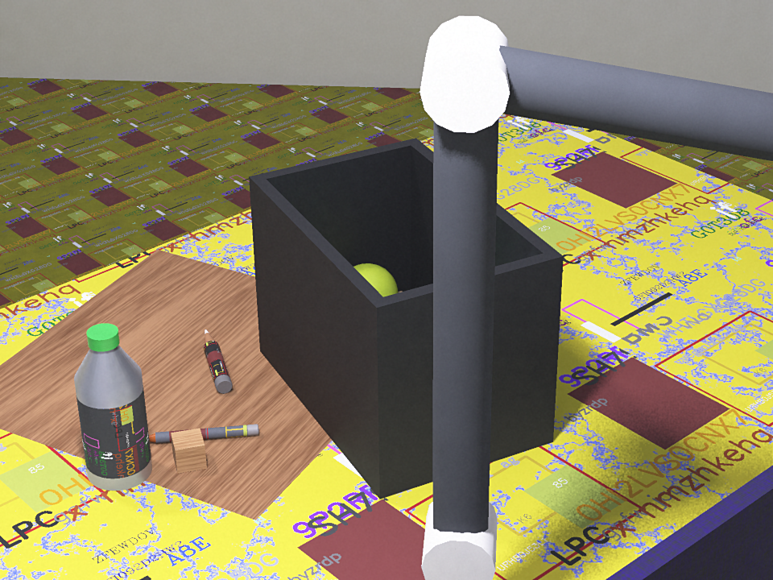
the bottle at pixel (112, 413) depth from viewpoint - 1.46 m
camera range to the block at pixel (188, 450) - 1.52 m
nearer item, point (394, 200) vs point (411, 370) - point (411, 370)
